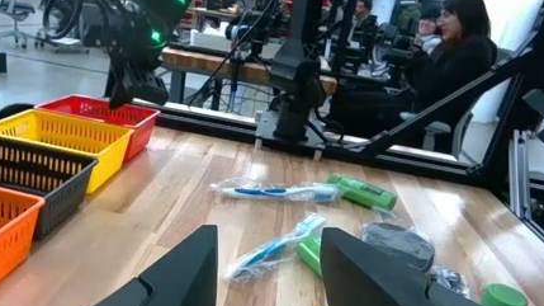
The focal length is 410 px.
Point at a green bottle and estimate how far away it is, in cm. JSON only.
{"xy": [363, 193], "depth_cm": 56.8}
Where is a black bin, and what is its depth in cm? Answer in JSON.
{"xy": [24, 168], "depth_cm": 46.9}
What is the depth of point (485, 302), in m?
0.258
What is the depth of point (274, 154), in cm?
72.5
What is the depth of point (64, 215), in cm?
42.2
